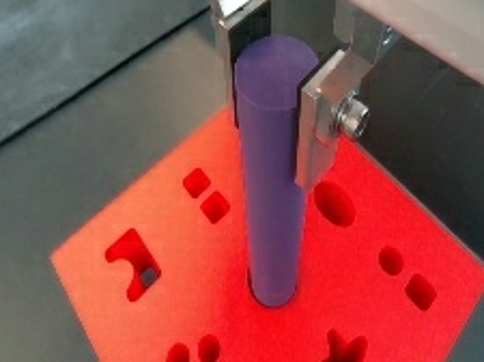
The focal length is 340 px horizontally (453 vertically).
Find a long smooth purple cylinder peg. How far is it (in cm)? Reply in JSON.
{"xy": [269, 74], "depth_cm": 12.0}
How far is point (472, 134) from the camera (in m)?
0.270
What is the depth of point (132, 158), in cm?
34.2
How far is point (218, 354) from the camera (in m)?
0.229
